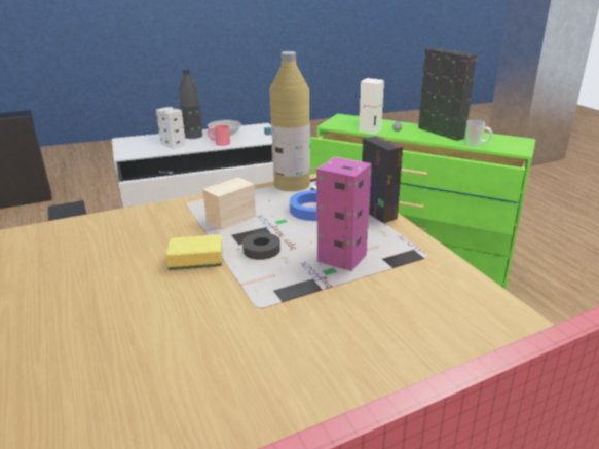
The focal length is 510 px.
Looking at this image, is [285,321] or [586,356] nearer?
[586,356]

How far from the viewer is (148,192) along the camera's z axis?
6.785 feet

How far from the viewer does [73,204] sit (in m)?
2.664

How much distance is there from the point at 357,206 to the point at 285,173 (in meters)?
0.378

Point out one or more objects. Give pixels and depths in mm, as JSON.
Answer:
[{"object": "block", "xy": [229, 202], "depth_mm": 1037}, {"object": "box", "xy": [342, 212], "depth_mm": 855}, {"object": "sponge", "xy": [194, 252], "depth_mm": 908}, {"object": "bottle", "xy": [290, 126], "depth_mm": 1139}]

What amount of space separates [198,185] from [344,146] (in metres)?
0.619

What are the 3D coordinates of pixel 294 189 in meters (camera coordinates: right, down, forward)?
(-0.012, -0.083, 1.211)

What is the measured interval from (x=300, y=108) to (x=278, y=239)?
330 millimetres

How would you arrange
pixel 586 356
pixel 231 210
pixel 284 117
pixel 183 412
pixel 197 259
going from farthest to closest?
pixel 284 117 → pixel 231 210 → pixel 197 259 → pixel 183 412 → pixel 586 356

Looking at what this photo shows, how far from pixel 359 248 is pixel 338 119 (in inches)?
56.15

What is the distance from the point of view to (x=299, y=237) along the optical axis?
3.324 feet

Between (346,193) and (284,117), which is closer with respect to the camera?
(346,193)

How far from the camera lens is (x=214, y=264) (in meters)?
0.922

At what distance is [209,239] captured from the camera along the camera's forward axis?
94.5 cm

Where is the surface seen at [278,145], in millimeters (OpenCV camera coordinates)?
(-46, -181, 1169)

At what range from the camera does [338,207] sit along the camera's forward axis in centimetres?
85.5

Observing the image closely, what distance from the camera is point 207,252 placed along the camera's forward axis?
909mm

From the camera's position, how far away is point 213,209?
104.2cm
